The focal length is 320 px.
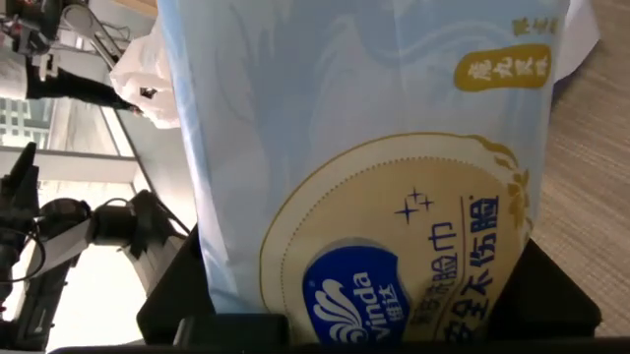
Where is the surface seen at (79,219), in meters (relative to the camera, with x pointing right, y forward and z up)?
(-0.458, 0.620, -0.084)

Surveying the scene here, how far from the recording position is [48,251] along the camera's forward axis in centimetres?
58.3

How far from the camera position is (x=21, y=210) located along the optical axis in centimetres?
53.4

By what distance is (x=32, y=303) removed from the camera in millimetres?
621

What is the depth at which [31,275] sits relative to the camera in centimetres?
57.5

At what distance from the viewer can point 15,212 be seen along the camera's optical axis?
1.728 ft

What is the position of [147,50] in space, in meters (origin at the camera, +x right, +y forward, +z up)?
(-0.154, 0.294, 0.116)

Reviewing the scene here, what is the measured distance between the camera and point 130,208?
0.692m

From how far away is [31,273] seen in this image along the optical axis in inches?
22.60

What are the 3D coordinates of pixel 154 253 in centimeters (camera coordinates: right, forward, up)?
(-32.2, 64.1, -15.4)

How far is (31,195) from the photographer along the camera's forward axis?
542 millimetres

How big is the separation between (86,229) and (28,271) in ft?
0.355

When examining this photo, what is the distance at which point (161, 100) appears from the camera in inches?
10.66
